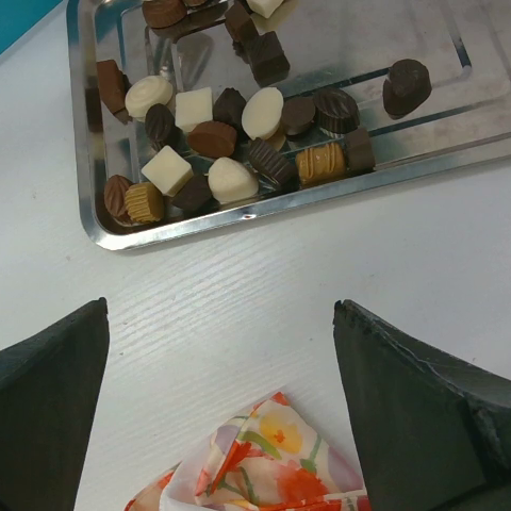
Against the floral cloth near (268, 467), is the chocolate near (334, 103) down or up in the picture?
Up.
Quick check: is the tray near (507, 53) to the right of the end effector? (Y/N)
Y.
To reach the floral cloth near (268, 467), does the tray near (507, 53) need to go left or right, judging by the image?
Left.
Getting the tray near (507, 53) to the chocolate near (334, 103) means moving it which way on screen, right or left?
Left.
